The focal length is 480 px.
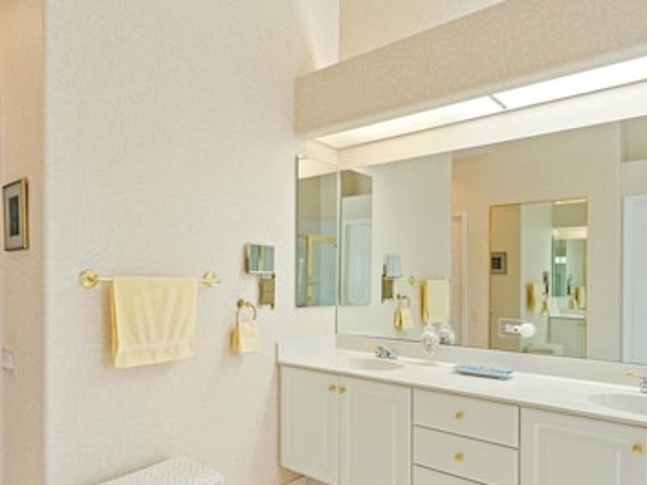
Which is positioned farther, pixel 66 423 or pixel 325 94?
pixel 325 94

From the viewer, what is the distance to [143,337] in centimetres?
203

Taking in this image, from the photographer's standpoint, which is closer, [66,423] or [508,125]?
[66,423]

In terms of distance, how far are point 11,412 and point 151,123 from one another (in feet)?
4.74

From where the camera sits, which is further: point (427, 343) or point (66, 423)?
point (427, 343)

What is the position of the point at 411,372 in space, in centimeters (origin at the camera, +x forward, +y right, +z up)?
(251, 45, -69)

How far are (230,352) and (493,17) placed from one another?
2060 millimetres

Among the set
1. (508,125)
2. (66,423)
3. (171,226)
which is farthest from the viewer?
(508,125)

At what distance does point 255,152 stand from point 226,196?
355mm

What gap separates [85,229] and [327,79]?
168 cm

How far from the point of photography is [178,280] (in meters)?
2.20

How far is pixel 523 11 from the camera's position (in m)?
2.26

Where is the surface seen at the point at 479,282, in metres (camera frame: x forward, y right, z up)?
(2.75, 0.86, -0.24)

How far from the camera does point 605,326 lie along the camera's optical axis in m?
2.34

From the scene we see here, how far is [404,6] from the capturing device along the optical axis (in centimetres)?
328

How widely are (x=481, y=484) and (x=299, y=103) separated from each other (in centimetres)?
231

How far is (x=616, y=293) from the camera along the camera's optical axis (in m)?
2.33

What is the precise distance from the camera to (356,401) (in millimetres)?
2497

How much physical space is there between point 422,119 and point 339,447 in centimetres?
190

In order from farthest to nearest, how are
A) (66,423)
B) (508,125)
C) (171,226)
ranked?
(508,125)
(171,226)
(66,423)

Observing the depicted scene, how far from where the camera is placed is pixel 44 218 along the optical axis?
1828mm

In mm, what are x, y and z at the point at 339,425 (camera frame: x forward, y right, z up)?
(2549, 82, -1003)

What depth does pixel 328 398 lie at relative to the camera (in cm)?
261
